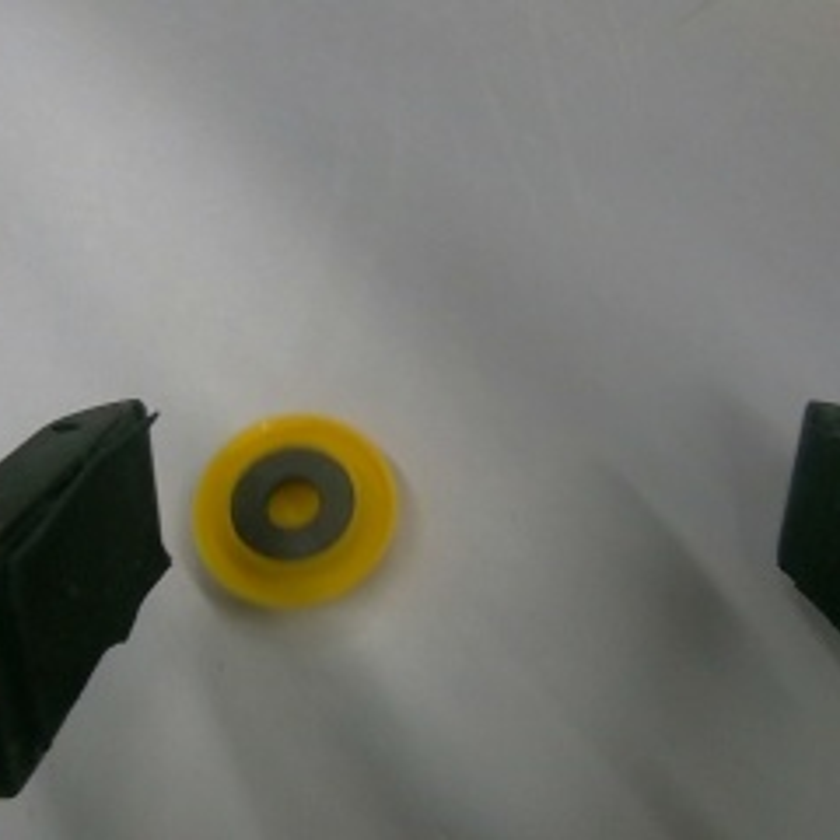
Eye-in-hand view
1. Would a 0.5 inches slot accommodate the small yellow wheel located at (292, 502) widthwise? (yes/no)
no
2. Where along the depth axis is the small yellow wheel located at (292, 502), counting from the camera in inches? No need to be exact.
Roughly 5 inches.
